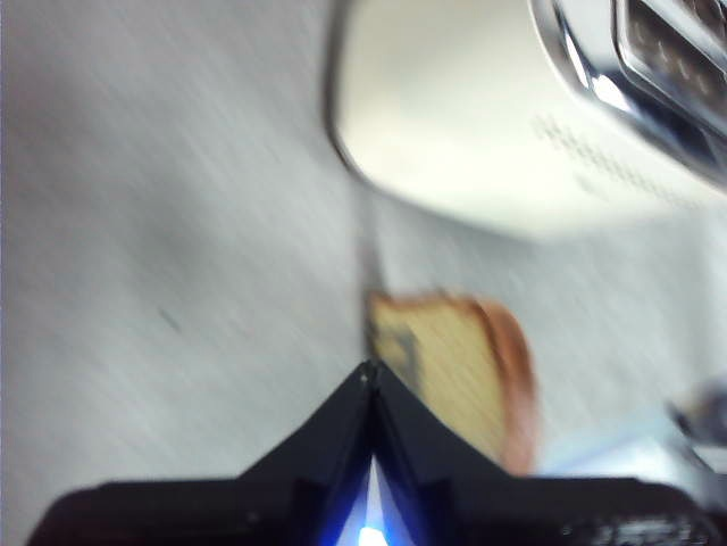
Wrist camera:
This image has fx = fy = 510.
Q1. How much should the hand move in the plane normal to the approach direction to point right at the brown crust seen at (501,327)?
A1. The sideways and vertical offset from the gripper's axis to the brown crust seen at (501,327) is 70 mm to the right and 52 mm down.

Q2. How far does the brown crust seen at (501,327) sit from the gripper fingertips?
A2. Measured at the fingertips, my distance to the brown crust seen at (501,327) is 161 mm.

